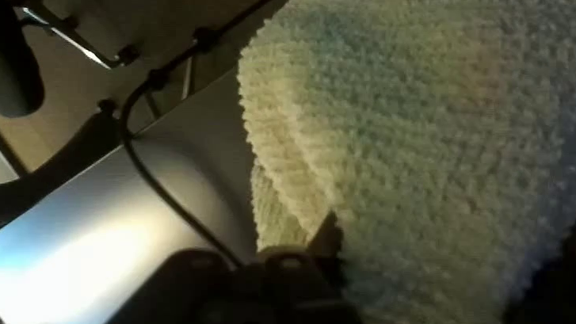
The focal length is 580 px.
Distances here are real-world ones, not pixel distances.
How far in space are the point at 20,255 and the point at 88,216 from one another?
1.965ft

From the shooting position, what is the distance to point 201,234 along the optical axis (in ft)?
1.64

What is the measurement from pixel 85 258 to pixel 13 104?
89.9cm

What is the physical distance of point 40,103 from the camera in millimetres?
1651

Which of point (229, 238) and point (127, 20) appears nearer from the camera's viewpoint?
point (229, 238)

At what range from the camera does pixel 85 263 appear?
908mm

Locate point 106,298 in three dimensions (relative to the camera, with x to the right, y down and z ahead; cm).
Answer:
(-29.6, 22.2, 93.8)

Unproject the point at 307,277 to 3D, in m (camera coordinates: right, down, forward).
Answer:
(0.004, 0.024, 0.119)

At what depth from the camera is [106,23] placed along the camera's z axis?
1946 millimetres

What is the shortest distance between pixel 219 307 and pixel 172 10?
163.1 cm

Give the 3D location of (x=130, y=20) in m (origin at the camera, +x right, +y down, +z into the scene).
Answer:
(-0.505, -0.454, 1.830)

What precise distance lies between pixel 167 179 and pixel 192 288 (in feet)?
1.35

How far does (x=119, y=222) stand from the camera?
0.68m

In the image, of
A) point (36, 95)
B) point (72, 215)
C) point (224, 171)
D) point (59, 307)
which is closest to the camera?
point (224, 171)

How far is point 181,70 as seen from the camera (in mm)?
1799

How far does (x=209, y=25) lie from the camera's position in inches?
61.66

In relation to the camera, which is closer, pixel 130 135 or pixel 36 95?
pixel 130 135

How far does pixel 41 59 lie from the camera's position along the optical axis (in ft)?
8.17

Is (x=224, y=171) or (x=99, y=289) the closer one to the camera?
(x=224, y=171)

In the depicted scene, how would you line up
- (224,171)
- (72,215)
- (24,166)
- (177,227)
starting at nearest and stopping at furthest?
(224,171) < (177,227) < (72,215) < (24,166)

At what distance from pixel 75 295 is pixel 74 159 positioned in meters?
0.43

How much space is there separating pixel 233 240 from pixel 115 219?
9.40 inches

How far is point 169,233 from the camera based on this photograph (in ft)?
1.95
